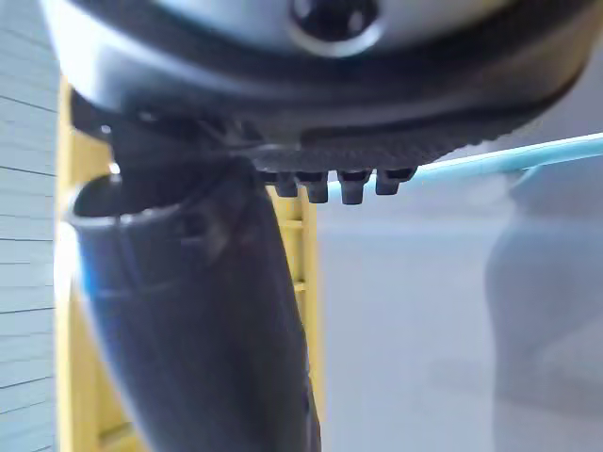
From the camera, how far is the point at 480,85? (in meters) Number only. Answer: 0.058
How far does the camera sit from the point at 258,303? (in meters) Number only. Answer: 0.058
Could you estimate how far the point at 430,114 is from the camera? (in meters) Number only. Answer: 0.062
